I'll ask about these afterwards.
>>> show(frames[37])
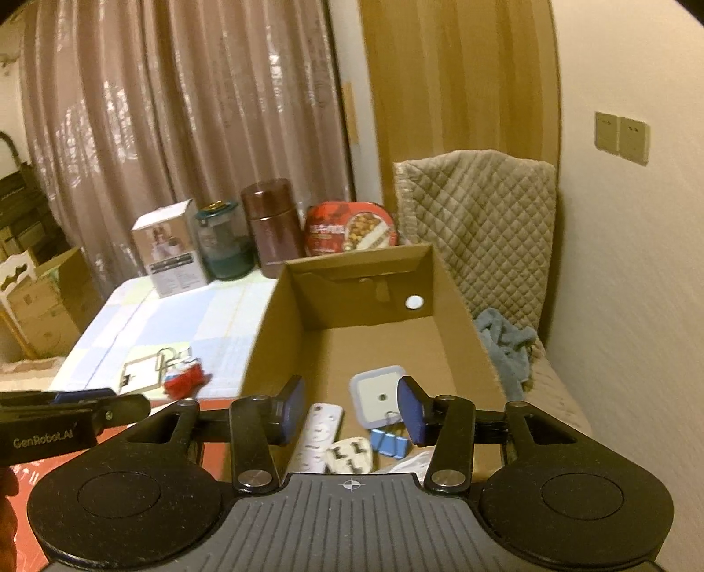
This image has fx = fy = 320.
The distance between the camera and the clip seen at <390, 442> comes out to 32.8 centimeters.
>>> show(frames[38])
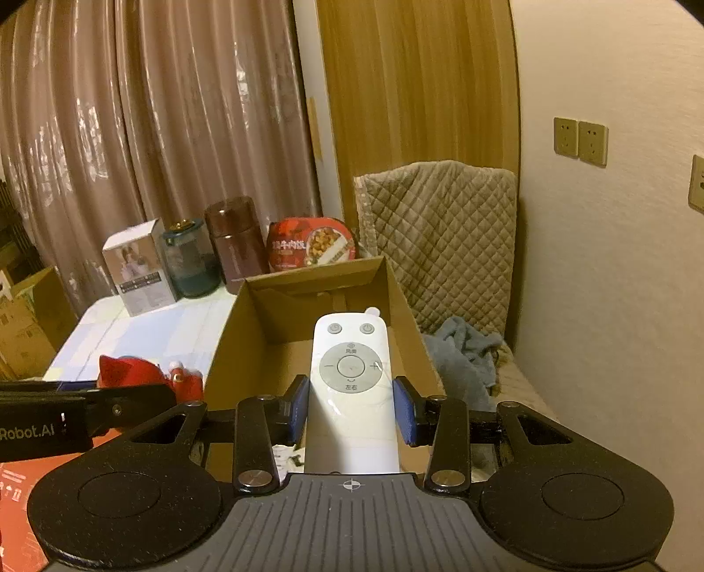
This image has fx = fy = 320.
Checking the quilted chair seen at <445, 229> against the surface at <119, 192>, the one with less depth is the quilted chair seen at <445, 229>.
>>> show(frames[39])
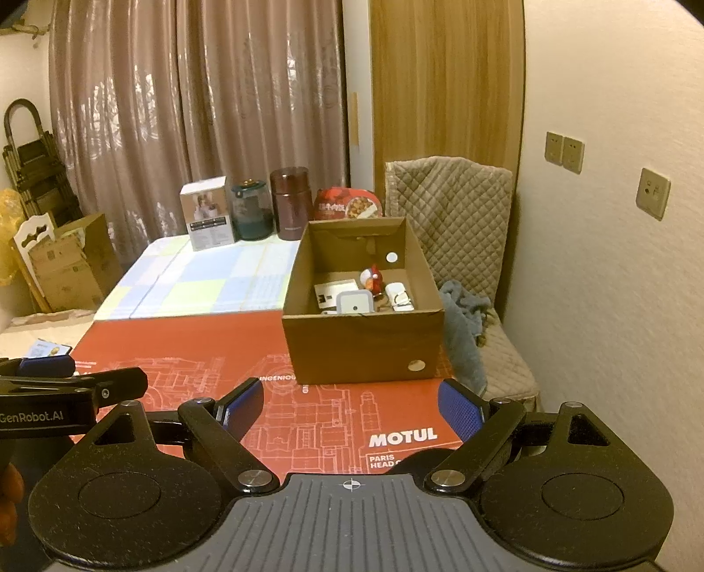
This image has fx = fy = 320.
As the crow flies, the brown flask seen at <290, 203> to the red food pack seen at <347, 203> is 15.7 centimeters.
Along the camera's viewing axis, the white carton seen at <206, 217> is 84.8 centimeters out.
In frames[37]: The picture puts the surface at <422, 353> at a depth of 45.4 centimeters.
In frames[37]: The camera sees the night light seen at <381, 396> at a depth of 35.2 centimeters.
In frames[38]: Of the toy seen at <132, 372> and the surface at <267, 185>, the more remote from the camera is the surface at <267, 185>.
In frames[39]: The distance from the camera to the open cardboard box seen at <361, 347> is 44.2 centimeters.
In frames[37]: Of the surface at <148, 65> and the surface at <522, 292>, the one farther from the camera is the surface at <148, 65>.
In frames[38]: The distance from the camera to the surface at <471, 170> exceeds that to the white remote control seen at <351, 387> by 56.5 centimeters.
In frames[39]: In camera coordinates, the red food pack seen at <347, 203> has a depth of 88.0 centimeters.
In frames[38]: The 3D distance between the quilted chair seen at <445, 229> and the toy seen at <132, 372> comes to 73.5 centimeters.
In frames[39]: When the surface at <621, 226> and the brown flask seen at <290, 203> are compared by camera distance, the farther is the brown flask seen at <290, 203>.
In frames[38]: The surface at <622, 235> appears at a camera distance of 48.2 centimeters.
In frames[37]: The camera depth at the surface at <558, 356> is 87.9 centimeters.
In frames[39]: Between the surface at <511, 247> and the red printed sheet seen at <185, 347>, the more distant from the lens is the surface at <511, 247>.
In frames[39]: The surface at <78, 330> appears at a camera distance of 103.3 centimeters.
